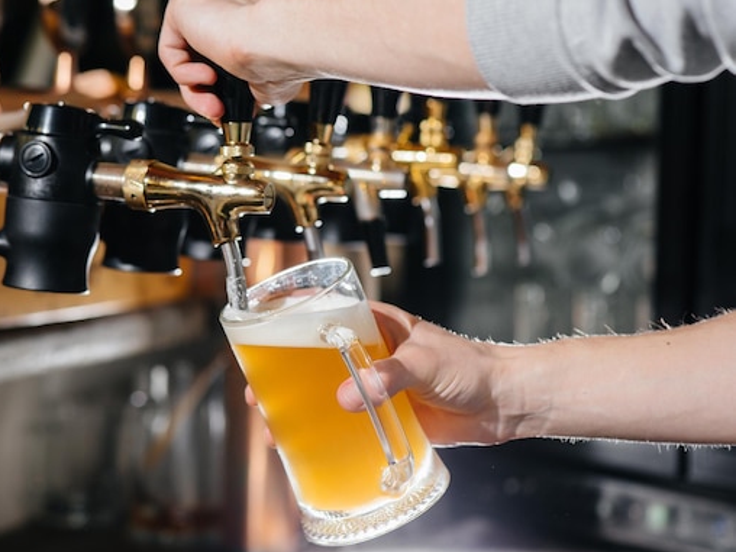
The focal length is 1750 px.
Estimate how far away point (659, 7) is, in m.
0.831
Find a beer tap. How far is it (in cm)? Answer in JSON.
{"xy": [61, 191], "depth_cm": 98.0}
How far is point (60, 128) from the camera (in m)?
0.980
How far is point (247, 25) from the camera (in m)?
0.944
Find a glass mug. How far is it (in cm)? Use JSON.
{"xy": [310, 417], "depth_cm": 97.7}
